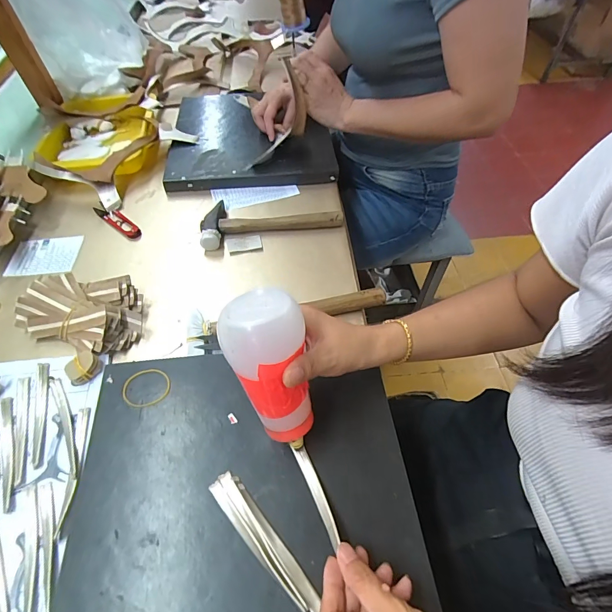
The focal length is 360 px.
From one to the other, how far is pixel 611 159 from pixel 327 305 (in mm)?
295

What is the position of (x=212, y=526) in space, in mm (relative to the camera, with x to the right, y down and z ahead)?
(-82, 193, 314)

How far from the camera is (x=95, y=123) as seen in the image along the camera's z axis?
712 millimetres

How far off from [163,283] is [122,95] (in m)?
0.517

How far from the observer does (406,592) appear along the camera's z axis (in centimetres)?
26.7

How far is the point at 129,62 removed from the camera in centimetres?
80.0

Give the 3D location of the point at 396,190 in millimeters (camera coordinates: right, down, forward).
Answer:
(177, -228, 715)

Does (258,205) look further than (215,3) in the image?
No

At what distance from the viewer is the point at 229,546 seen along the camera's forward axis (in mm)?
306

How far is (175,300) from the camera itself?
481 mm

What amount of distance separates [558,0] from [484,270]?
1778 millimetres

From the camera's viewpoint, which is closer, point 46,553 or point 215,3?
point 46,553

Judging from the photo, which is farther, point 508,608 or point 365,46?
point 365,46

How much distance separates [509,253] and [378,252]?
1.021 meters

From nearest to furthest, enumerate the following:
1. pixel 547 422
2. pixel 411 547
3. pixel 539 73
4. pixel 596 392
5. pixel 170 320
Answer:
1. pixel 596 392
2. pixel 547 422
3. pixel 411 547
4. pixel 170 320
5. pixel 539 73

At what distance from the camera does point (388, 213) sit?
2.358 ft

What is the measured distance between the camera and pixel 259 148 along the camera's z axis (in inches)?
25.07

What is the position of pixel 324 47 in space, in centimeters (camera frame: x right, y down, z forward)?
(3.7, -52.9, 73.9)

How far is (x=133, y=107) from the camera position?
27.41 inches

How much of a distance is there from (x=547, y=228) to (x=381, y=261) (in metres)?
0.493

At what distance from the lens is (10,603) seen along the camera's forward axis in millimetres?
298

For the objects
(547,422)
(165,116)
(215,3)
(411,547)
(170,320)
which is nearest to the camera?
(547,422)

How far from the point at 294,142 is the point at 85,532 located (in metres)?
0.608
